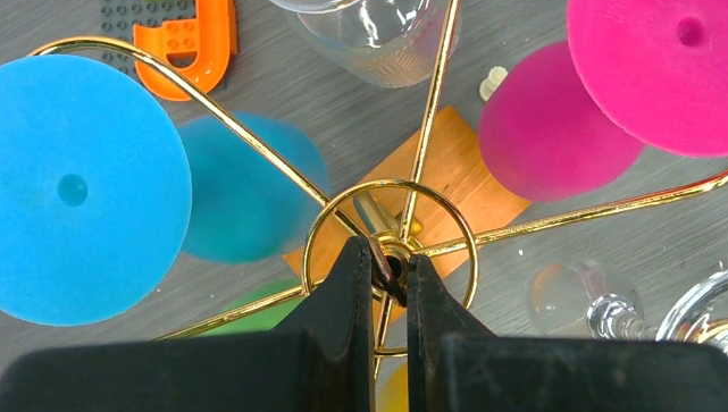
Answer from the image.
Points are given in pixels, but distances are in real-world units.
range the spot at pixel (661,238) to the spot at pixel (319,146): 34 cm
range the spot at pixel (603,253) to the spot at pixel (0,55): 65 cm
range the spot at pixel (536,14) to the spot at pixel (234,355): 50 cm
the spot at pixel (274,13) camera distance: 51 cm
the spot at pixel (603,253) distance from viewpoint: 45 cm
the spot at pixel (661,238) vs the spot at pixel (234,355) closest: The spot at pixel (234,355)
